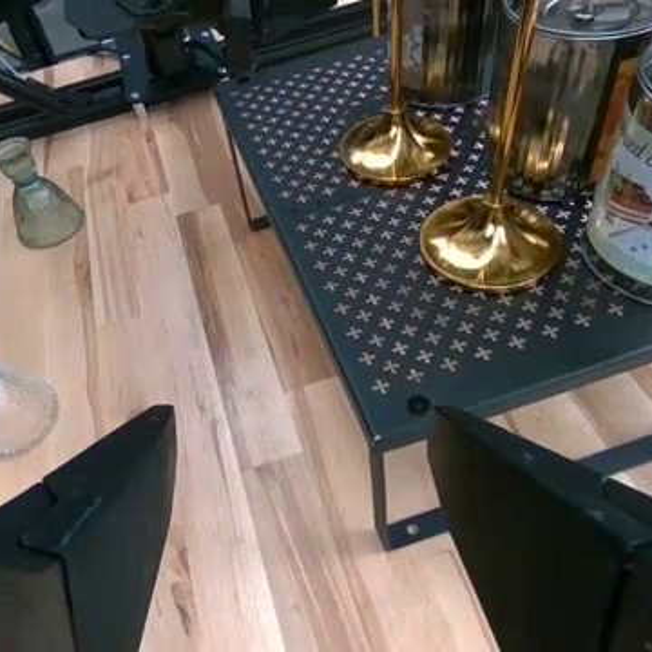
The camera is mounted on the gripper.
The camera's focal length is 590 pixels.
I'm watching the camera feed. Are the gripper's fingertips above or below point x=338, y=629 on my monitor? above
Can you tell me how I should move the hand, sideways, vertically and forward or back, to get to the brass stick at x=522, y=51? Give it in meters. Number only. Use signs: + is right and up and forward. 0.091, 0.077, 0.152
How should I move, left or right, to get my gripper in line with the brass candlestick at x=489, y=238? right
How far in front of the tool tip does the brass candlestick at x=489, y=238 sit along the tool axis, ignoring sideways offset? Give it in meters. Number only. 0.182
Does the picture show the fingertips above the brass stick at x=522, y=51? no
